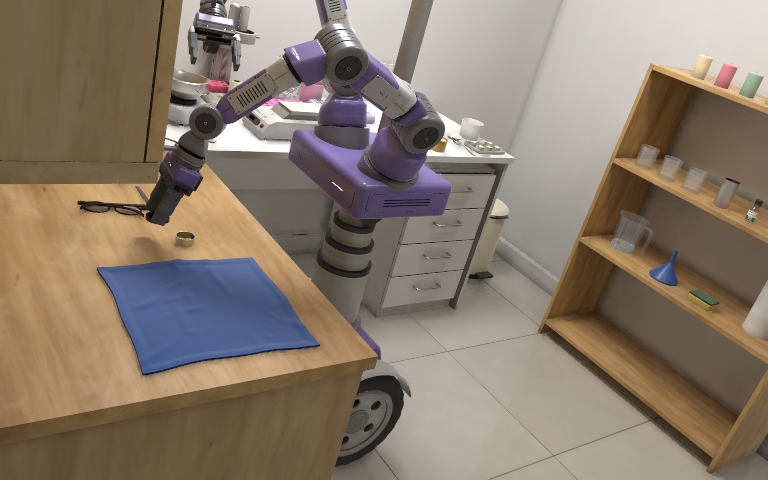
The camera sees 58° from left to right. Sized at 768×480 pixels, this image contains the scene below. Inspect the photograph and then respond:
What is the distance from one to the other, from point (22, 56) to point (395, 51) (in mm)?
2348

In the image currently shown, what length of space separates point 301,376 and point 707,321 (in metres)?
1.820

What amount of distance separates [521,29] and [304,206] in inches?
52.74

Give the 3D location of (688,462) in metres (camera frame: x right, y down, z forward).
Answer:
(1.119, 0.817, 2.529)

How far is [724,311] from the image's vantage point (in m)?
2.573

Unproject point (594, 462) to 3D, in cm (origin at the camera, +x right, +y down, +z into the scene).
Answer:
(73.1, 77.2, 238.9)

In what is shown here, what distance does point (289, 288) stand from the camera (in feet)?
4.704

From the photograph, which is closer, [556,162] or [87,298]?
[87,298]

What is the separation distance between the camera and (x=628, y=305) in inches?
123.13

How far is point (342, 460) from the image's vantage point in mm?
2037

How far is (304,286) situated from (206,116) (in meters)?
0.400

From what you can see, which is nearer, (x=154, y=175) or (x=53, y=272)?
(x=154, y=175)

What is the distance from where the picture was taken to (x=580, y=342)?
2960 millimetres

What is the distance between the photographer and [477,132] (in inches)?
111.39

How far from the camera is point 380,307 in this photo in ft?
9.332

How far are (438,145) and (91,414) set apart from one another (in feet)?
5.885

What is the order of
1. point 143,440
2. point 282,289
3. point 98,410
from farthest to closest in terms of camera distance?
point 282,289 → point 143,440 → point 98,410

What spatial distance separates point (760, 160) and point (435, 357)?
1458 mm

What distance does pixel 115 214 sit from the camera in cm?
152.4

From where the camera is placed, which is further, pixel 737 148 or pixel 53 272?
pixel 737 148

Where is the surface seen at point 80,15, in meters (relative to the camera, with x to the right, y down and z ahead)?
(-0.322, -0.238, 0.730)

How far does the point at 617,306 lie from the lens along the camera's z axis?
10.414 ft

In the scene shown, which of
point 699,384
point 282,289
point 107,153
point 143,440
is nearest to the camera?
point 107,153
